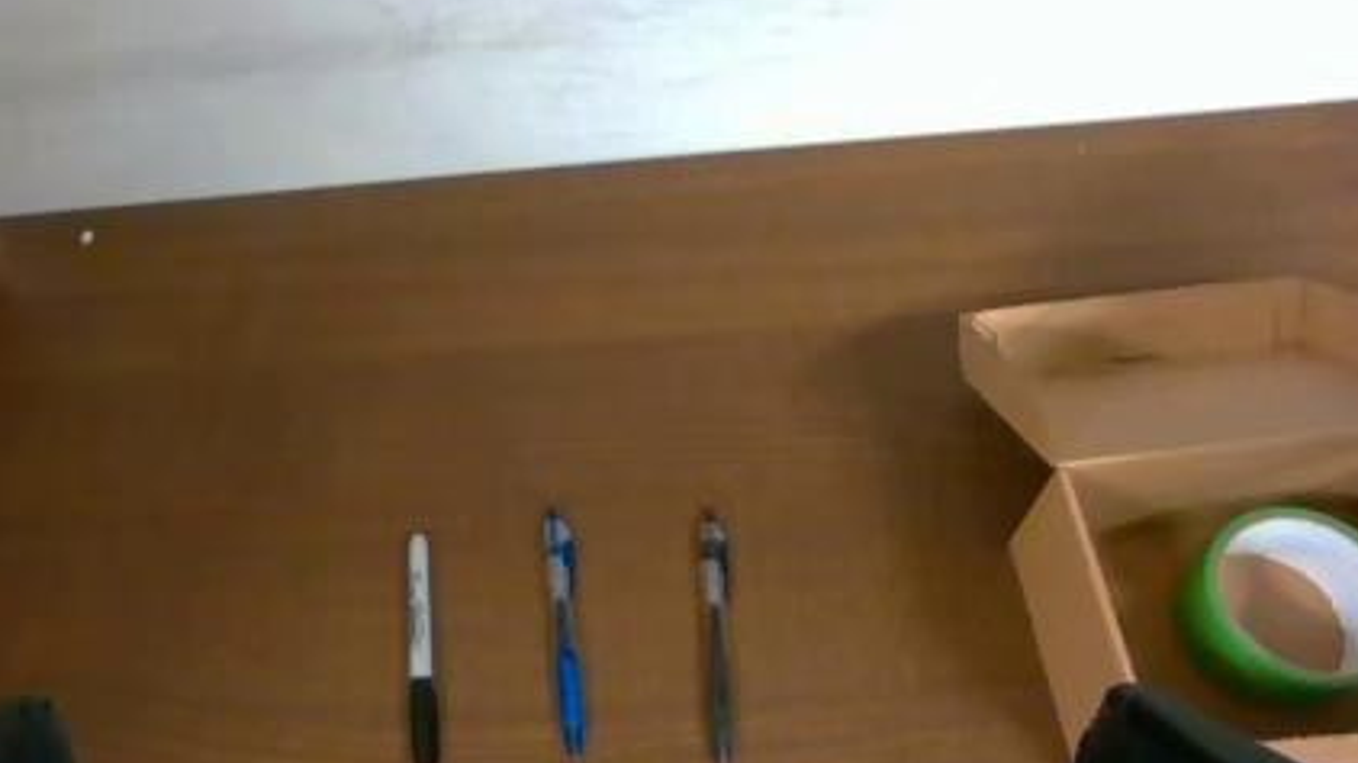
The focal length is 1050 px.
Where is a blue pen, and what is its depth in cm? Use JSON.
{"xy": [561, 552], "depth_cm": 61.1}
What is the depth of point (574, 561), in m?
0.612
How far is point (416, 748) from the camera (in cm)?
56.7
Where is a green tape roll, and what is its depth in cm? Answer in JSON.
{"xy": [1288, 536], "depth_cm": 53.9}
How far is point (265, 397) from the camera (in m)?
0.696
